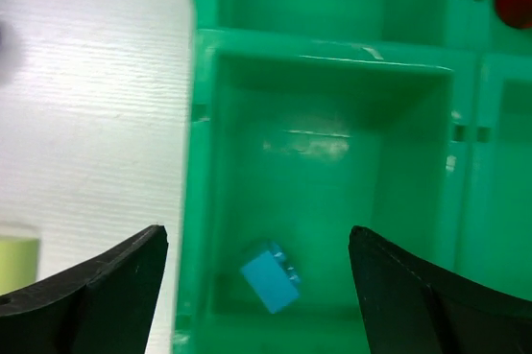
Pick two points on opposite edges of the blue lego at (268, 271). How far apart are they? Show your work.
Real size ≈ 3.3 cm
Endpoints: (255, 253), (291, 302)
Apparent size = √((291 - 255)² + (302 - 253)²) = 61 px
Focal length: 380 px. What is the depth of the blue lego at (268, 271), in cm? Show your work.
Depth = focal length · real size / apparent size = 380 · 3.3 / 61 = 20.6 cm
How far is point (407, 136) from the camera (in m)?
0.198
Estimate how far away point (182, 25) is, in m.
0.234
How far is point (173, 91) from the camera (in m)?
0.234
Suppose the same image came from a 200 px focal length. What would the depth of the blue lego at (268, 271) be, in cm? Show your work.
Depth = focal length · real size / apparent size = 200 · 3.3 / 61 = 10.8 cm
